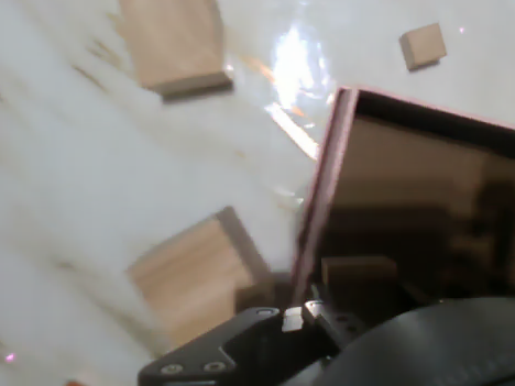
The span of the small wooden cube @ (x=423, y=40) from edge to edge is 0.023 meters.
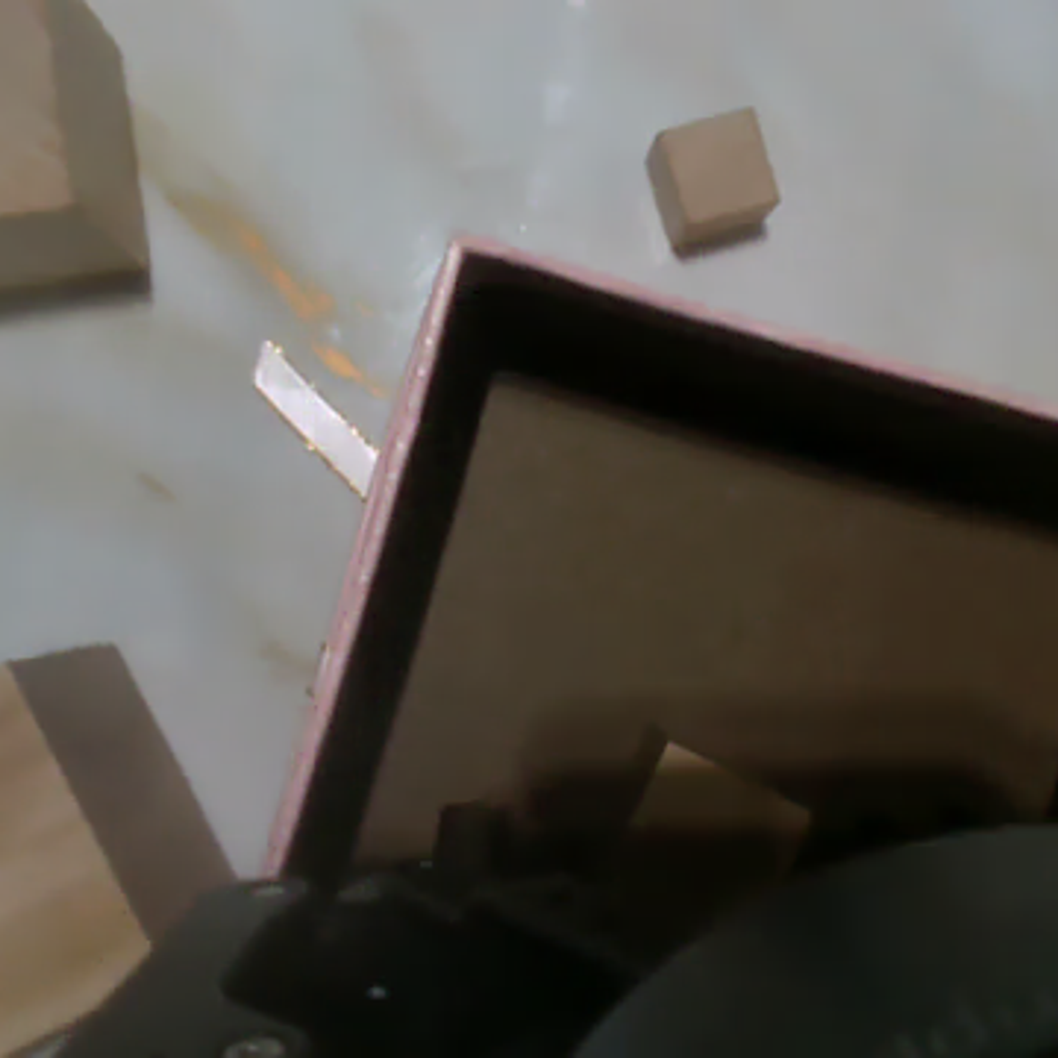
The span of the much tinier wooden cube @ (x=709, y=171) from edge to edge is 0.023 meters.
